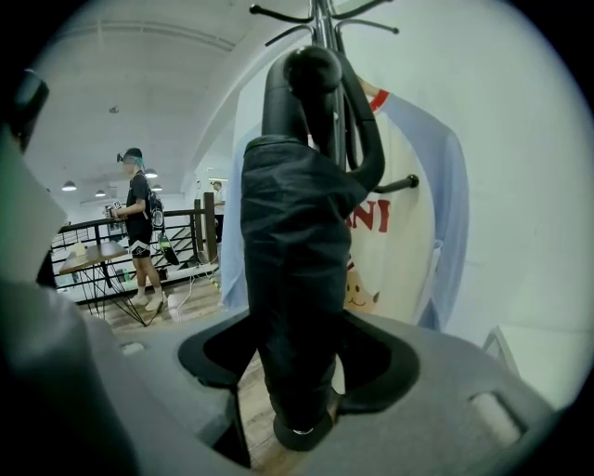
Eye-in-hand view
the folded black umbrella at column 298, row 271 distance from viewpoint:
7.2 cm.
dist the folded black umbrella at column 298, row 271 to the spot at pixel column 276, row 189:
4.4 cm.
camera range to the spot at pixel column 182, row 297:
143.1 cm.
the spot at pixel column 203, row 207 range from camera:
202.6 cm.
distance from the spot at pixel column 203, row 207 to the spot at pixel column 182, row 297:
139.2 cm.
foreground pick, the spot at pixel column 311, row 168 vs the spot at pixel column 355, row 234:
The spot at pixel column 311, row 168.
